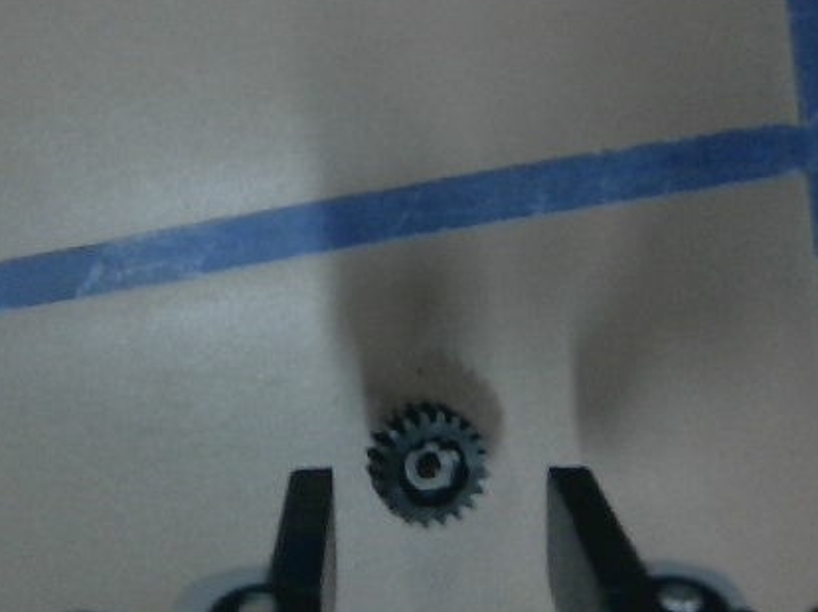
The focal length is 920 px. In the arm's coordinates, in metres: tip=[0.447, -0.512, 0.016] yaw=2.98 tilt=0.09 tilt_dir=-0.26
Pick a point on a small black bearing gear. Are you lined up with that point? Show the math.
Small black bearing gear: pixel (427, 459)
Going straight down, the gripper lands at: (441, 481)
Gap right in the image ~ -0.003 m
Gap up in the image ~ 0.004 m
Image right, in the arm's axes = (cos(yaw), sin(yaw)) = (cos(2.98), sin(2.98)) = (-0.987, 0.161)
Image up, in the arm's axes = (-sin(yaw), cos(yaw)) = (-0.161, -0.987)
Move = gap right * image right + gap up * image up = -0.003 * (-0.987, 0.161) + 0.004 * (-0.161, -0.987) = (0.002, -0.004) m
Target = tip + move = (0.447, -0.512) + (0.002, -0.004) = (0.449, -0.516) m
Distance to move = sqrt(0.002**2 + (-0.004)**2) = 0.004 m
Lined up (within 0.02 m)? 0.004 < 0.02, so yes
